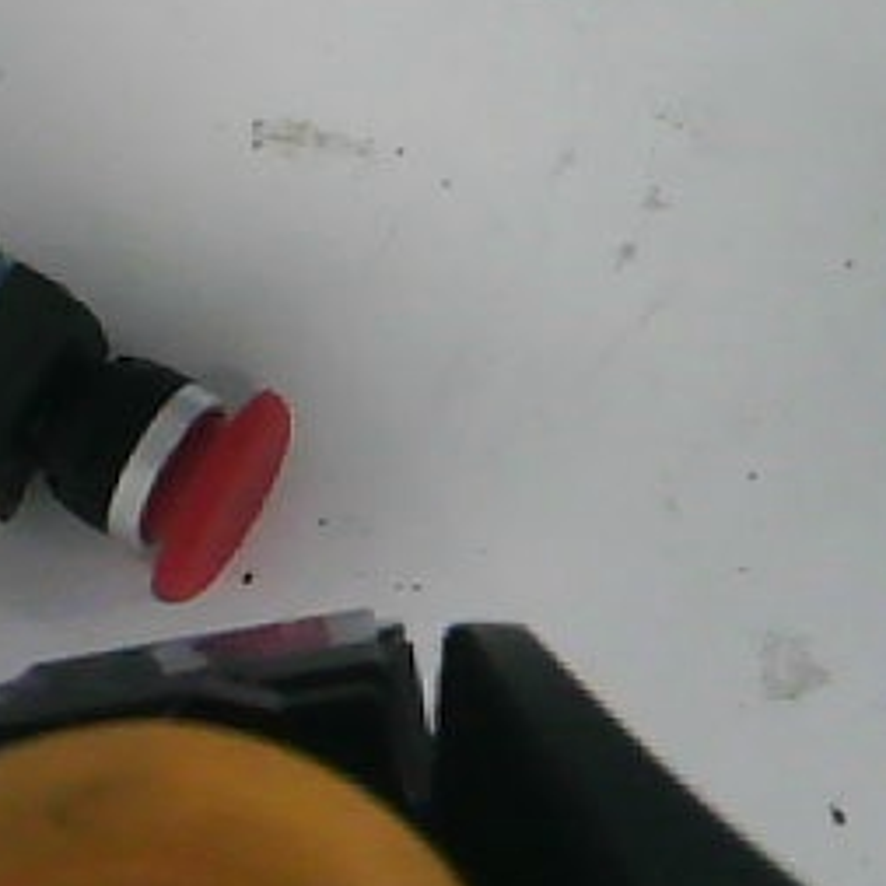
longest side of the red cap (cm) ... 3
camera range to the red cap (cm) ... 25
